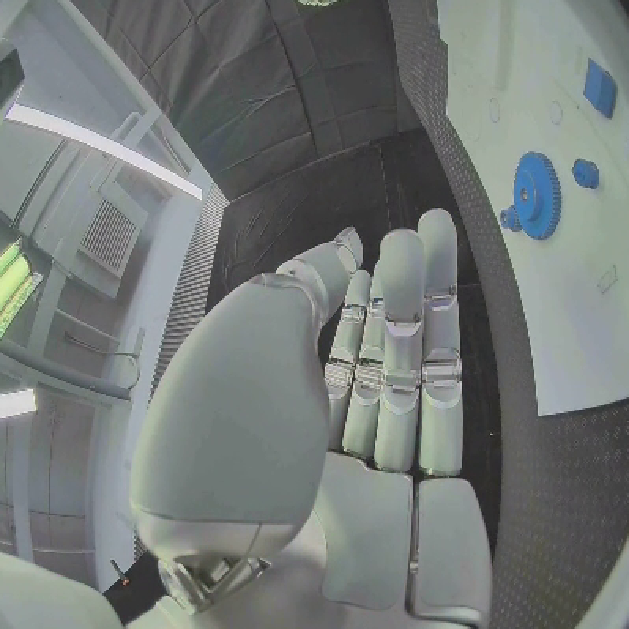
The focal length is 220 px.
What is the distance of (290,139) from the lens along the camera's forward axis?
107.9 centimetres

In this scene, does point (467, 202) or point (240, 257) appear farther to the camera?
point (240, 257)

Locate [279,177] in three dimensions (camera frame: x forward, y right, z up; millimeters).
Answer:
(1189, -203, 672)

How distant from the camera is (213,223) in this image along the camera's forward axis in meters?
1.257

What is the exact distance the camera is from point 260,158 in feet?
3.752

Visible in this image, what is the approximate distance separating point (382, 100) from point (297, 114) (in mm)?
473

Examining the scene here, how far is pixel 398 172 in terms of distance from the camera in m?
0.919

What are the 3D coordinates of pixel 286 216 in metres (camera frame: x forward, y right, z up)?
(1.035, -0.141, 0.399)

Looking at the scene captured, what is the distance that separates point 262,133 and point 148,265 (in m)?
1.398

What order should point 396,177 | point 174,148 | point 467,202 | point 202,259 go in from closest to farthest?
point 467,202 → point 396,177 → point 202,259 → point 174,148

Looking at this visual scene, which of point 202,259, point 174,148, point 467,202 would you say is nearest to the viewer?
point 467,202

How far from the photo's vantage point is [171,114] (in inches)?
34.55

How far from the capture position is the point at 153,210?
5.606 ft

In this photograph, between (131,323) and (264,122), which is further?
(131,323)

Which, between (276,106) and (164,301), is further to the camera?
(164,301)

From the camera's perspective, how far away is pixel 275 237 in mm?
1010

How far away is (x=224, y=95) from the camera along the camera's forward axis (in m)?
0.874

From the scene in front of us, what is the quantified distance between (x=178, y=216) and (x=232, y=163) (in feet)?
3.142

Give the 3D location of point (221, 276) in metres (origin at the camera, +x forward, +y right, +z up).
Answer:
(1.042, -0.485, 0.163)

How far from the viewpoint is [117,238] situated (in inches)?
46.71

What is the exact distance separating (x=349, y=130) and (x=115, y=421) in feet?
7.497

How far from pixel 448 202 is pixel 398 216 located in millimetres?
245

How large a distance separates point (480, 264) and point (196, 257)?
4.509 feet
